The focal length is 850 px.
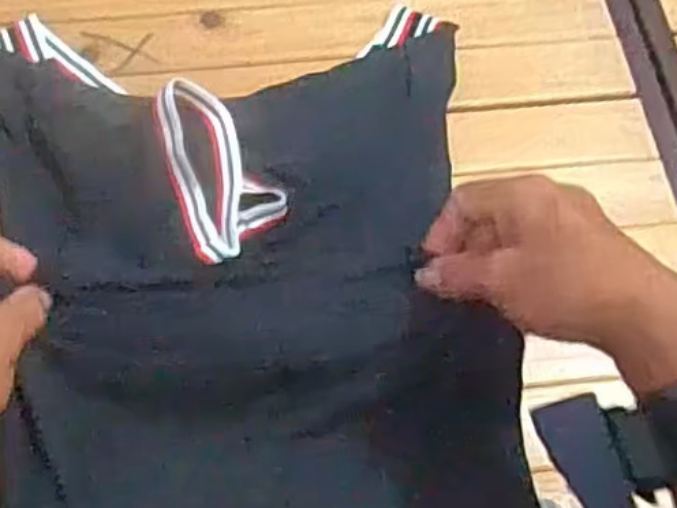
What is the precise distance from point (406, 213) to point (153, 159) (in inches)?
6.54

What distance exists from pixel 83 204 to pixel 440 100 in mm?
246

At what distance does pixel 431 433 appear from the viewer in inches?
18.62

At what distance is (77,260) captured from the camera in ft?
1.613

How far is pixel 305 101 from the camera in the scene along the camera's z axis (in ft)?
1.914

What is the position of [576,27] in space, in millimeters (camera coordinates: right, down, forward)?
(167, -161, 646)

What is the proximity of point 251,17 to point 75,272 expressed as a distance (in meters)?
0.238

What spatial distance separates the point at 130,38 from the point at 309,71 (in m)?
0.128

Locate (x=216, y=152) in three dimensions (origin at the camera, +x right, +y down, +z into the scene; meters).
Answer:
(-0.078, -0.063, 0.528)

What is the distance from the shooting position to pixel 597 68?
2.079ft

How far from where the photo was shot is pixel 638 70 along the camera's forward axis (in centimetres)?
63.3

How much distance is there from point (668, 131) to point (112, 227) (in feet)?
1.249

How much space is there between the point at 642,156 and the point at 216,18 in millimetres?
308

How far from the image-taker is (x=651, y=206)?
594 mm

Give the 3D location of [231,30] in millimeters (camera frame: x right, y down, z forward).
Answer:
(-78, -158, 606)

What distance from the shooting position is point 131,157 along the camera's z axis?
545 mm

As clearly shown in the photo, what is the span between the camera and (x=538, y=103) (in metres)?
0.623

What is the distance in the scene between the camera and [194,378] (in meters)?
0.465
